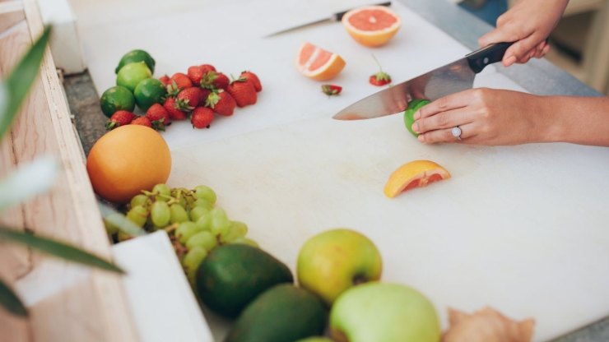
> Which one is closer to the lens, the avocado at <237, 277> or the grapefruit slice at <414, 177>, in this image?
the avocado
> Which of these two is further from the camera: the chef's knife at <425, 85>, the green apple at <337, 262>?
the chef's knife
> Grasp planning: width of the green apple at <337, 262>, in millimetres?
about 84 mm
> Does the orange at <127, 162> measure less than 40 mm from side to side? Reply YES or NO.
NO
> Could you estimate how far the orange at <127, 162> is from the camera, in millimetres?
about 1097 mm
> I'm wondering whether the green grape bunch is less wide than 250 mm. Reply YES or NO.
YES
